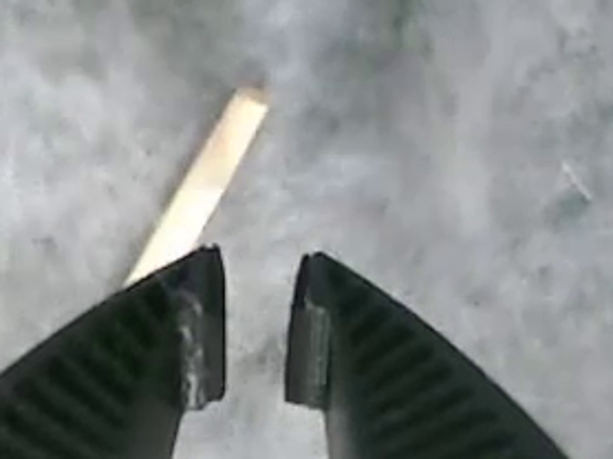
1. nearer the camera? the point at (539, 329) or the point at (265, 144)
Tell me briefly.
The point at (265, 144) is nearer.
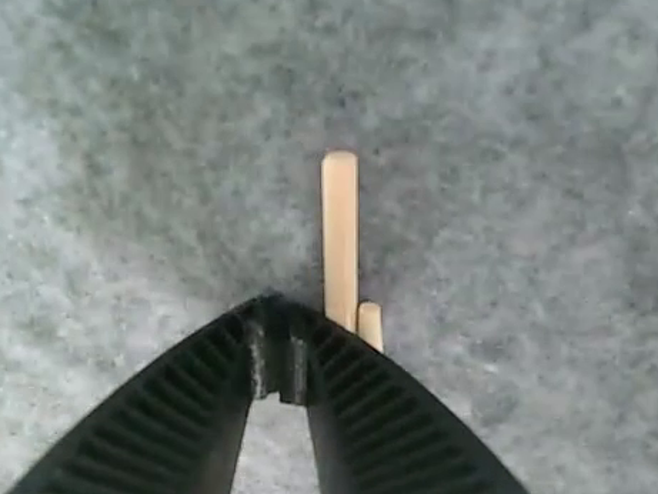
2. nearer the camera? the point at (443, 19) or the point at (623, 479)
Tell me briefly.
The point at (443, 19) is nearer.
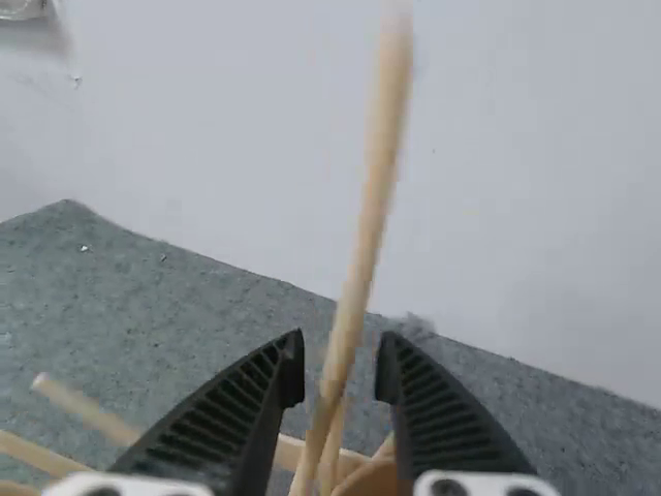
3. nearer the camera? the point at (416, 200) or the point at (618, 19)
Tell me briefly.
The point at (618, 19) is nearer.
